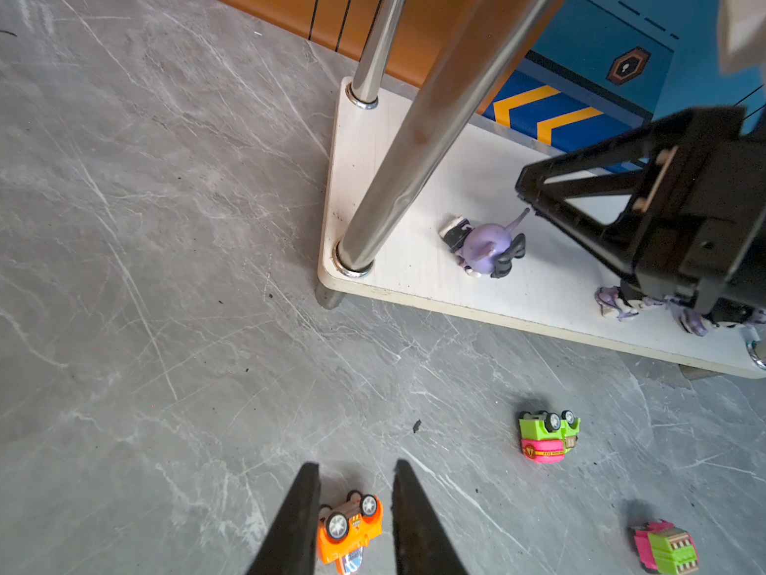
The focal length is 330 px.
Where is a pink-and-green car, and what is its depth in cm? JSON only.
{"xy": [550, 430], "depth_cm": 27.3}
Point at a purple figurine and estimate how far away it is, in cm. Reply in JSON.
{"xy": [484, 245], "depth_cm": 23.6}
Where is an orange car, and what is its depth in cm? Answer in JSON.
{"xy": [349, 525], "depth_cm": 19.9}
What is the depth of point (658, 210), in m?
0.148
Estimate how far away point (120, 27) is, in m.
0.321
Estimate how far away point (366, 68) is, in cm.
27.1
